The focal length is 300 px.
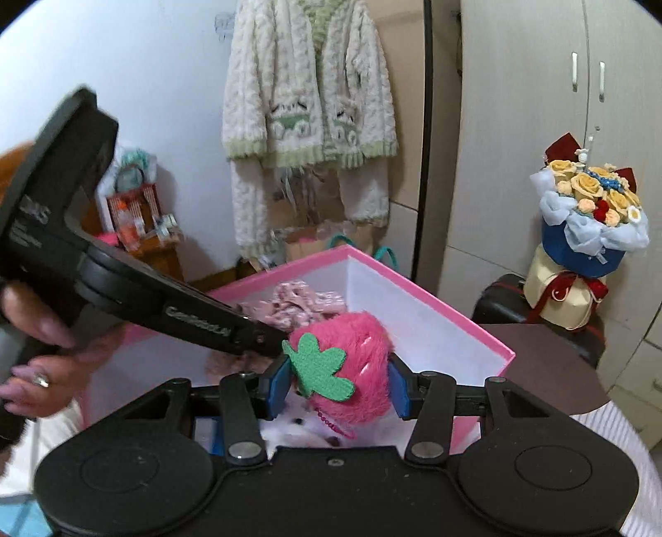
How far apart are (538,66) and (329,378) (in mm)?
830

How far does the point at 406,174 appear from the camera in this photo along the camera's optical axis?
1030mm

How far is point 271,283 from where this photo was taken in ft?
0.93

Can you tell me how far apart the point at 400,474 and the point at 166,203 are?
57.36 inches

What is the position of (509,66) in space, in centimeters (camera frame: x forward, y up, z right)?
(51.7, 56.3, 43.3)

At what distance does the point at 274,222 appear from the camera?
1383 mm

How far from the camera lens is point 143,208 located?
0.97m

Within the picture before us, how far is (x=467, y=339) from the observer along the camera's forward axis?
22.8 centimetres

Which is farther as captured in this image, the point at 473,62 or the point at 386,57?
the point at 386,57

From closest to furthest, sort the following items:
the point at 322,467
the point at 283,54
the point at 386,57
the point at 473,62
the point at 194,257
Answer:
1. the point at 322,467
2. the point at 473,62
3. the point at 283,54
4. the point at 386,57
5. the point at 194,257

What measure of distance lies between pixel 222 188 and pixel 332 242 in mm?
692

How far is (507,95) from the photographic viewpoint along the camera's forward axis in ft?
1.85

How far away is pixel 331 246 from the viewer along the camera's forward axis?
1025mm

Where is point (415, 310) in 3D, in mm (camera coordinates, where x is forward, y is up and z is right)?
(270, -16, 71)

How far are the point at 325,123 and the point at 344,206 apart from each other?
0.38 metres

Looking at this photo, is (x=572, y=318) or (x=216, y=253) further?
(x=216, y=253)

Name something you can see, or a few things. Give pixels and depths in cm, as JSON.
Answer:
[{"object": "plush strawberry", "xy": [351, 363], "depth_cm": 12.9}, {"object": "wardrobe doors", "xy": [537, 124], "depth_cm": 54.9}]

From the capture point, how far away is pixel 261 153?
2.440 feet
